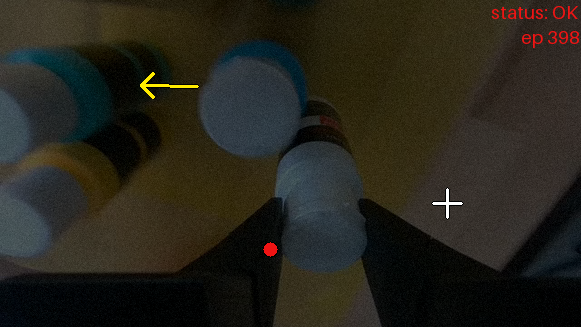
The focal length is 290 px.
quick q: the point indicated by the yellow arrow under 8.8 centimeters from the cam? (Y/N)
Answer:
N
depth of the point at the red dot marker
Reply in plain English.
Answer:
The point at the red dot marker lies at roughly 7.7 centimeters from the camera.
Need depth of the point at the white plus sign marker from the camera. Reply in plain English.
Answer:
The point at the white plus sign marker is at a depth of 21.2 centimeters.
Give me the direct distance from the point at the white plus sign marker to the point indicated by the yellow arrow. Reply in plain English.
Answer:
The vector from the point at the white plus sign marker to the point indicated by the yellow arrow has a length of 20.9 centimeters.
